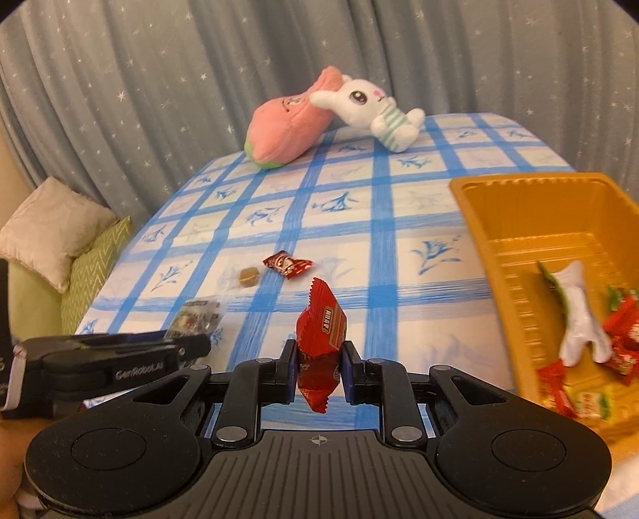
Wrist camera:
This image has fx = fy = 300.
With the orange tray @ (553, 218) as the goal, is the required motion of the red wafer packet @ (318, 375) to the left or to the right in the image? -> right
Would you say the orange tray @ (553, 218) is farther from the viewer than the red wafer packet @ (318, 375), or closer to the viewer? -> farther
The red snack packet @ (320, 328) is fixed. To meet it, should the orange tray @ (553, 218) go farther from the camera or closer to the camera? Reply with one of those two words. -> closer
Estimate the width of the red snack packet @ (320, 328): is it above 40mm? Yes or no? -> No.
To bring the orange tray @ (553, 218) to the red snack packet @ (320, 328), should the robot move it toward the left or the right side of the image? -> left
To drag the red wafer packet @ (318, 375) across to the orange tray @ (553, 218), does it go up or down in the image? -> up
For the orange tray @ (553, 218) to reach the red snack packet @ (320, 328), which vertical direction in the image does it need to move? -> down
